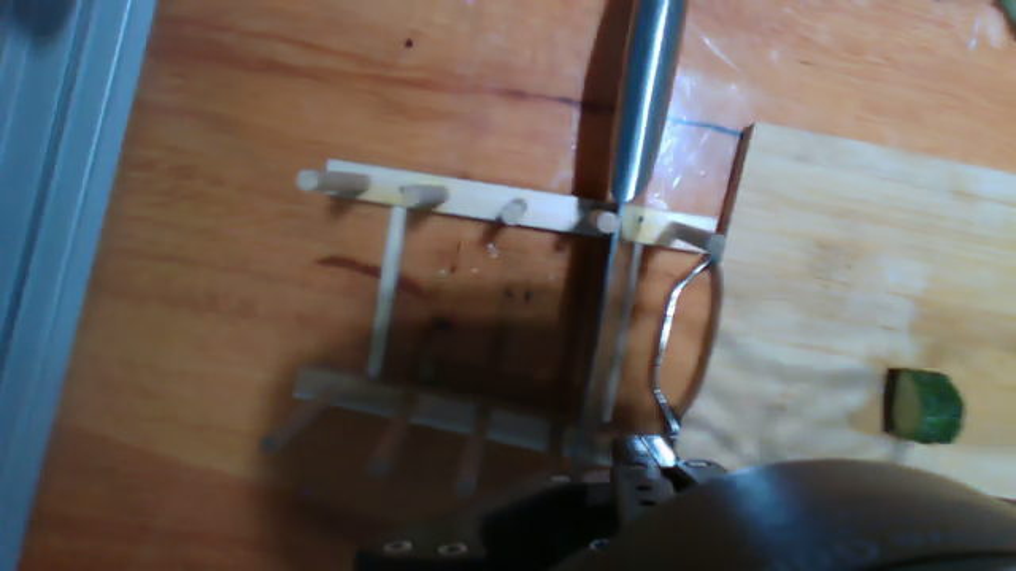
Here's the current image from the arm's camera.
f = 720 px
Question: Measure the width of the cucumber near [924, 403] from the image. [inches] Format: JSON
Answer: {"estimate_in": 1.7}

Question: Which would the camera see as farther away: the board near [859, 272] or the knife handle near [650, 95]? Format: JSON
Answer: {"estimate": "board"}

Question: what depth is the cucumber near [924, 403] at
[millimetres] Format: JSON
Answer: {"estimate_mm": 362}

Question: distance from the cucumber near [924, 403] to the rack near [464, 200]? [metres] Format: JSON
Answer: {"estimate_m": 0.257}

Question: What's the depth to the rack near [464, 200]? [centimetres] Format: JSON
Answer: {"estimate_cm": 38.7}

